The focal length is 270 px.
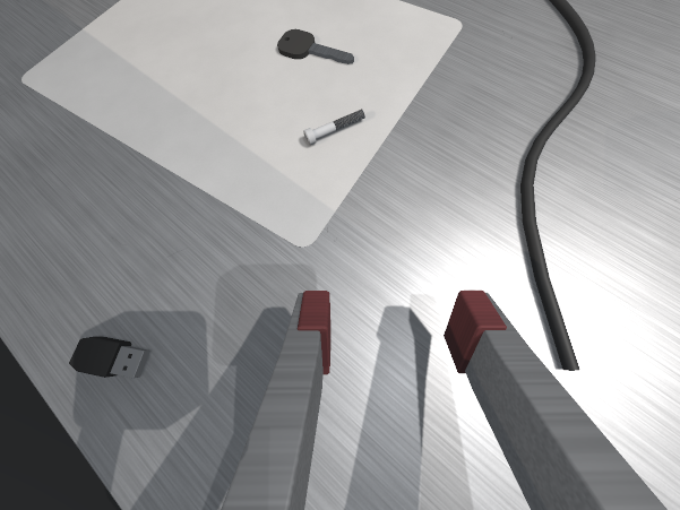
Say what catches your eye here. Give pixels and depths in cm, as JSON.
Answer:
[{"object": "plug", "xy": [109, 357], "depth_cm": 12.6}, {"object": "bolt", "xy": [333, 127], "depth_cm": 16.1}, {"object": "key", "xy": [306, 45], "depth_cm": 18.9}]

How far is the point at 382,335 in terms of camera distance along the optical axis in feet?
0.423

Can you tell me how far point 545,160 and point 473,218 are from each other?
0.199ft

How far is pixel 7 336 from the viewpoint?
0.462ft

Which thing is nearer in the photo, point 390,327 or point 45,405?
point 390,327

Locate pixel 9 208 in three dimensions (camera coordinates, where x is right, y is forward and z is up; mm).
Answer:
(-200, 165, 28)

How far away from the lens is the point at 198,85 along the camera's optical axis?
0.188 metres

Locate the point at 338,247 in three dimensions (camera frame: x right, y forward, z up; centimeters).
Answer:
(0.0, 14.4, 0.4)

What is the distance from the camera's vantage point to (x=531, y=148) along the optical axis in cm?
15.1

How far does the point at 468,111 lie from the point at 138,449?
0.252 metres

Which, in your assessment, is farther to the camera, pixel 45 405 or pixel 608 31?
pixel 45 405

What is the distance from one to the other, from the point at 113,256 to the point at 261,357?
0.340 feet

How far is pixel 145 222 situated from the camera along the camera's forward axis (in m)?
0.156

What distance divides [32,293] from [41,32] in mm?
226

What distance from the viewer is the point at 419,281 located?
136 millimetres

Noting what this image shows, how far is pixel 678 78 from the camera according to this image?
16.5 cm

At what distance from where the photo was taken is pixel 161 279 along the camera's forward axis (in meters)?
0.145

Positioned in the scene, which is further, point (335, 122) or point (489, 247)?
point (335, 122)
